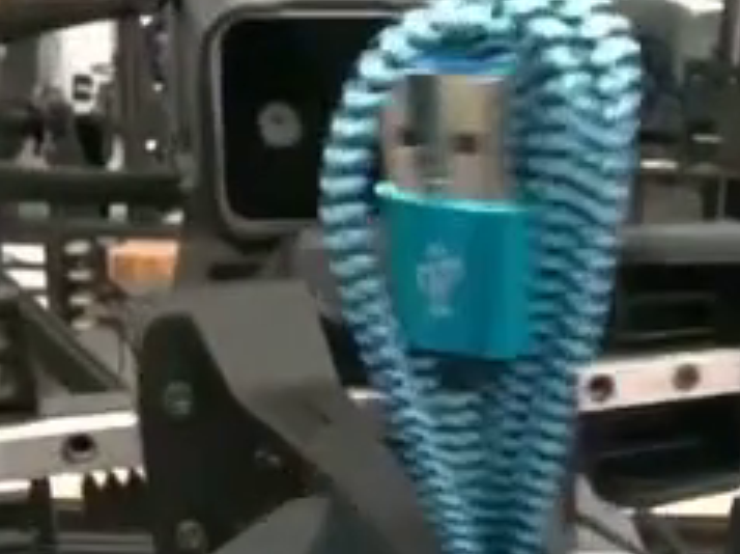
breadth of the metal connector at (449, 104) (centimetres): 1
